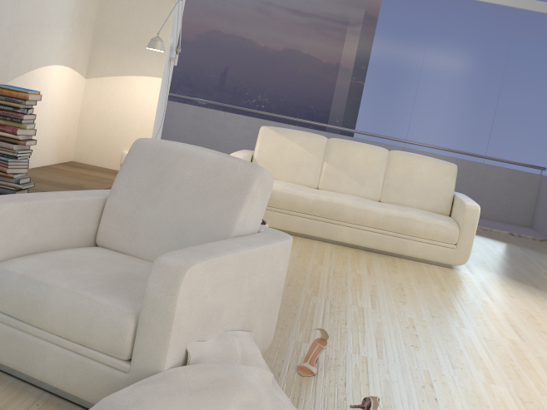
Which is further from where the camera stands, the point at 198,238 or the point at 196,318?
the point at 198,238

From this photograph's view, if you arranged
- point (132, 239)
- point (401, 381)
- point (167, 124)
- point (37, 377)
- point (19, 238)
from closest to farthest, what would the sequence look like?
1. point (37, 377)
2. point (19, 238)
3. point (132, 239)
4. point (401, 381)
5. point (167, 124)

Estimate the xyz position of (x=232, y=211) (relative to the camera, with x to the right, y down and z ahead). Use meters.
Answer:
(-0.16, 0.03, 2.85)

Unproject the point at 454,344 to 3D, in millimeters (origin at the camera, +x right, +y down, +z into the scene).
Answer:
(976, 754, 4002)

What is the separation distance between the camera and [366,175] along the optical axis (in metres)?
6.70

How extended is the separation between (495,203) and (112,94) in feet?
16.3

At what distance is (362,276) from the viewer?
5.23m

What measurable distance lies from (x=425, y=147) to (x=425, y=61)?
1.06 meters

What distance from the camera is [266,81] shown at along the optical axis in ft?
49.0

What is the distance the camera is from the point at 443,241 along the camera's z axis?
6.14 m

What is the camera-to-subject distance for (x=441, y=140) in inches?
360

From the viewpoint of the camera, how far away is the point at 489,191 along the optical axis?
9.16 meters

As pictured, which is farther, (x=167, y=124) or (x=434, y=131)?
(x=167, y=124)

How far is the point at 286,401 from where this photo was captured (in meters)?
2.72

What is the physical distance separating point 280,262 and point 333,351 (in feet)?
2.61

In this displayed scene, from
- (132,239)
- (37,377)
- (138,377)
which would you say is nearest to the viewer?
(138,377)

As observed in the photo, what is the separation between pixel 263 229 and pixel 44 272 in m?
0.89

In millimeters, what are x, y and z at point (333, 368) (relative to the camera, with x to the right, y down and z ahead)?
(264, 721, 3276)

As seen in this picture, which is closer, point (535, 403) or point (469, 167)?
point (535, 403)

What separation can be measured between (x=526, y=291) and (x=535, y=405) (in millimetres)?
2673

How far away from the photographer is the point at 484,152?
9.11 metres

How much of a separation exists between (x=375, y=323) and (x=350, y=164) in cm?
282

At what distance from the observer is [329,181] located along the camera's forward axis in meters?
6.72
